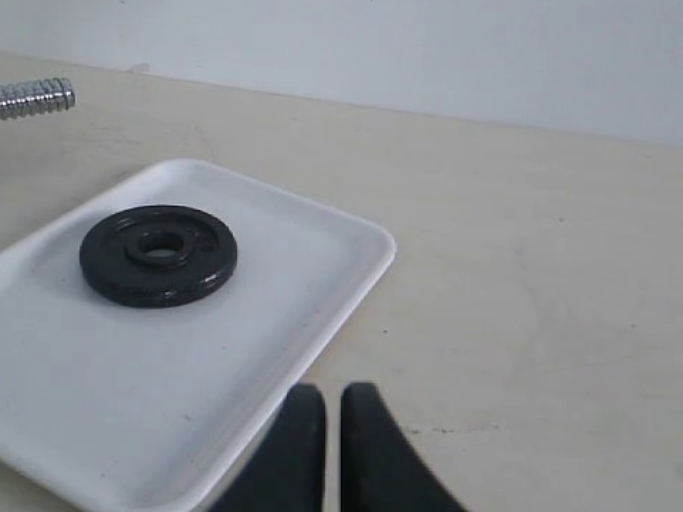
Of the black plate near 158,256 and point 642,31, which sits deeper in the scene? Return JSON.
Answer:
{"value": "point 642,31"}
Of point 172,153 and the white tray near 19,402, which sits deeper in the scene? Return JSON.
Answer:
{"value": "point 172,153"}
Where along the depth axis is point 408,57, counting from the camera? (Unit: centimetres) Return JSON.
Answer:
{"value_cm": 64.6}
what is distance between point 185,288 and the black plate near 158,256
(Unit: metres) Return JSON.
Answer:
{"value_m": 0.049}
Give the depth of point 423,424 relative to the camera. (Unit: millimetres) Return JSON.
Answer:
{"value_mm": 349}
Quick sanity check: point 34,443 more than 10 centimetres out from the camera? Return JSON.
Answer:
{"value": true}
